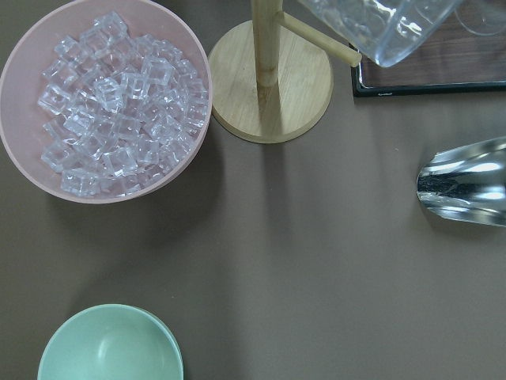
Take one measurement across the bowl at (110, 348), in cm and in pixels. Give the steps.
True size ≈ 12.4 cm
Edges: (48, 342), (176, 342)
Apparent size = 176 − 48 = 128 px
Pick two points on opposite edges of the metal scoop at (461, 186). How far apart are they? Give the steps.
True size ≈ 8.0 cm
Edges: (461, 146), (461, 221)
Apparent size = 221 − 146 = 75 px
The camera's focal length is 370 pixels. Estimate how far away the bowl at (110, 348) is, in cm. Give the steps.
Depth = focal length × true size / apparent size = 370 × 12.4 / 128 = 35.8 cm
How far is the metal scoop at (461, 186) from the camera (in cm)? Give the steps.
Depth = focal length × true size / apparent size = 370 × 8.0 / 75 = 39.5 cm
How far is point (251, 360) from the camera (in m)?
0.390
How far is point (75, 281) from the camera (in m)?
0.408
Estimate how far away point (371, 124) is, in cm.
42.3
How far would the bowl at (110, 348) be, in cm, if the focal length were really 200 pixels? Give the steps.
Depth = focal length × true size / apparent size = 200 × 12.4 / 128 = 19.4 cm
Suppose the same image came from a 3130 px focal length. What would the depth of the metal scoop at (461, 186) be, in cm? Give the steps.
Depth = focal length × true size / apparent size = 3130 × 8.0 / 75 = 333.9 cm
